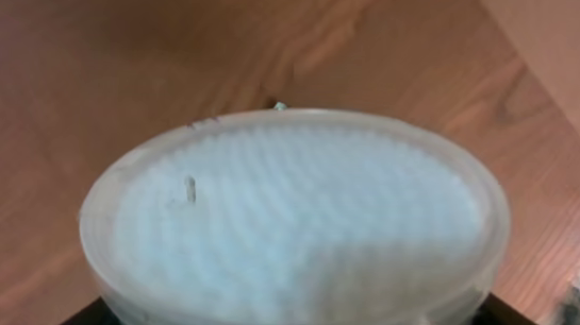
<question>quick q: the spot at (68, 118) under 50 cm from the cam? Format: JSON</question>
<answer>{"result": true}</answer>
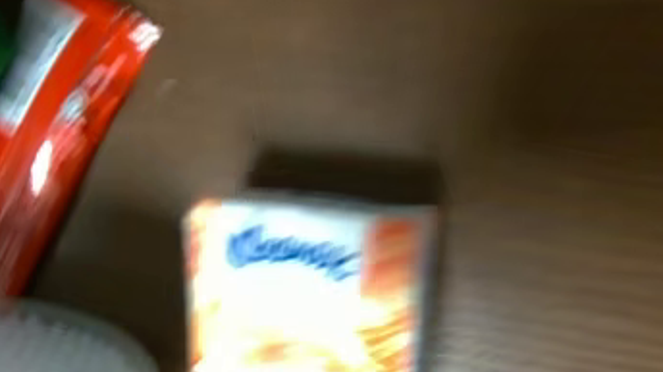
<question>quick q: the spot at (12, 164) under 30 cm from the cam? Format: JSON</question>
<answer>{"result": true}</answer>
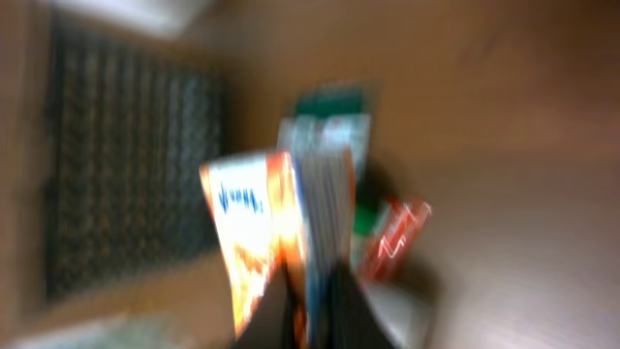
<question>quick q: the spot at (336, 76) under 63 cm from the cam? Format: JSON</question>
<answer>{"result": true}</answer>
